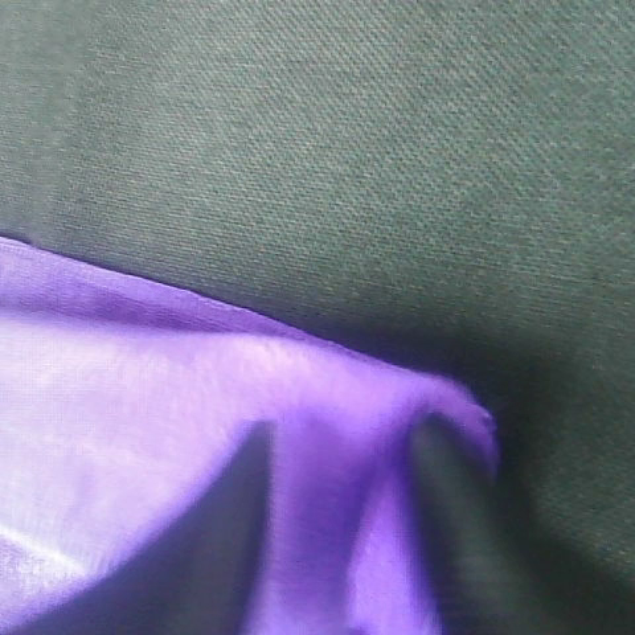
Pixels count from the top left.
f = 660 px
<question>Must the end effector translate rightward to align with the towel @ (90,396)?
(A) Yes
(B) No</question>
<answer>B</answer>
<question>How far forward of the tool tip is the towel @ (90,396), along the tool axis?
(A) 1.4 inches
(B) 3.0 inches</question>
<answer>A</answer>
